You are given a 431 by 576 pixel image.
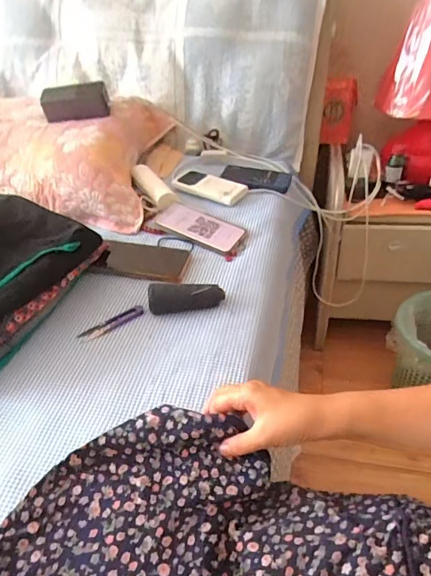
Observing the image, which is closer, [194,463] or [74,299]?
[194,463]

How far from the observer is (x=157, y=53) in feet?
3.351

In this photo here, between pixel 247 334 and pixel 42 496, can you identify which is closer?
pixel 42 496

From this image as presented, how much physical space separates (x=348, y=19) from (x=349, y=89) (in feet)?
0.611

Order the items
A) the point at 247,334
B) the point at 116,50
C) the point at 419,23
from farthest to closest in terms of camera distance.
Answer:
the point at 116,50, the point at 419,23, the point at 247,334

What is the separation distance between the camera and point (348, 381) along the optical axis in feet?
3.812

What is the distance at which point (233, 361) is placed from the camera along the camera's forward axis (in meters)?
0.556

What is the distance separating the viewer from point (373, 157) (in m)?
1.046

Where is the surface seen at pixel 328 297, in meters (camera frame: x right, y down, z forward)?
(0.295, 0.035, 1.111)

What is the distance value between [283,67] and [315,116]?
9.53 inches

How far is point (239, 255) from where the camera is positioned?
74.0 cm

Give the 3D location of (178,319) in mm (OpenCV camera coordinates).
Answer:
(-54, 52, 618)

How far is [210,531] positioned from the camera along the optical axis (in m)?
0.377

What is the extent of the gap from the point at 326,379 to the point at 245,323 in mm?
651

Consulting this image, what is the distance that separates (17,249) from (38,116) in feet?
1.323

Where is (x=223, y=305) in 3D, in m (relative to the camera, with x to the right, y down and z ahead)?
(0.012, 0.032, 0.629)

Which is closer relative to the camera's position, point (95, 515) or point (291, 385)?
point (95, 515)

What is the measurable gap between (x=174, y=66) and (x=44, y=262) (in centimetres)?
62.2

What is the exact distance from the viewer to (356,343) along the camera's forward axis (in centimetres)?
121.9

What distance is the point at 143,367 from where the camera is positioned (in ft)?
1.793

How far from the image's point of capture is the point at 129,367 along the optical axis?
0.551m

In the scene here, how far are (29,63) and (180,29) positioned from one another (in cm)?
37.2

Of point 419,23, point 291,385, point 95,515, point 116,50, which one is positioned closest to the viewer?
point 95,515
